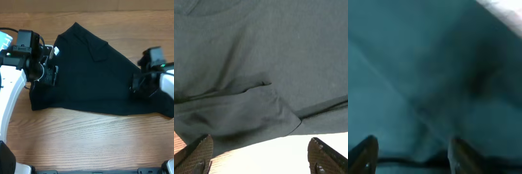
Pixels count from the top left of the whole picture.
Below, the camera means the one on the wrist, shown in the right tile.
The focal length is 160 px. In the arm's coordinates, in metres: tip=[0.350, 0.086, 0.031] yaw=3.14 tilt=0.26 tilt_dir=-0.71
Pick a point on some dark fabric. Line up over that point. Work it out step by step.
Dark fabric: pixel (404, 72)
Spot straight below the gripper: (422, 115)
Error right in the picture ≈ -0.016 m
Error up in the picture ≈ 0.036 m
Picture right, in the arm's axes = (cos(yaw), sin(yaw)) = (cos(3.14), sin(3.14)) = (-1.000, 0.002)
Picture up, in the arm's axes = (-sin(yaw), cos(yaw)) = (-0.002, -1.000)
Move = error right · picture right + error up · picture up = -0.016 · (-1.000, 0.002) + 0.036 · (-0.002, -1.000) = (0.016, -0.036) m
Goal = tip + move = (0.350, 0.086) + (0.016, -0.036) = (0.366, 0.050) m
Length of the move = √(0.016² + (-0.036)²) = 0.039 m
Lined up before moving (within 0.02 m)? 0.039 ≥ 0.02, so no
